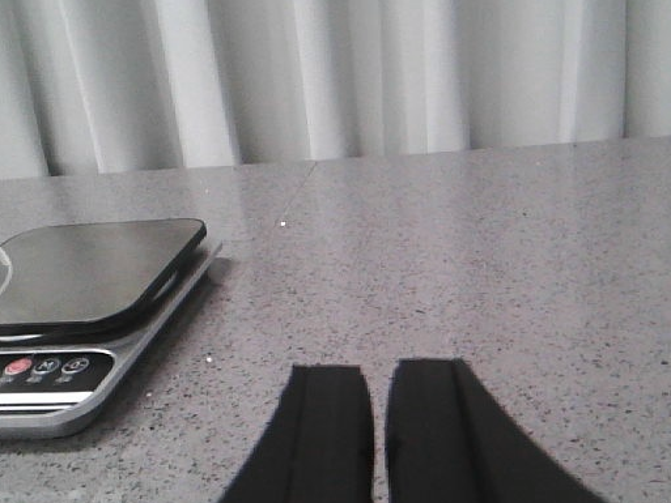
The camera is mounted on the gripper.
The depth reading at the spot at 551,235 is 0.461 m.
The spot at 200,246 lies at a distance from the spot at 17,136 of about 0.453 m.
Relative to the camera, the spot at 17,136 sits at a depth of 0.775 m.
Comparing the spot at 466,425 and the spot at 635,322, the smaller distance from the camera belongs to the spot at 466,425.
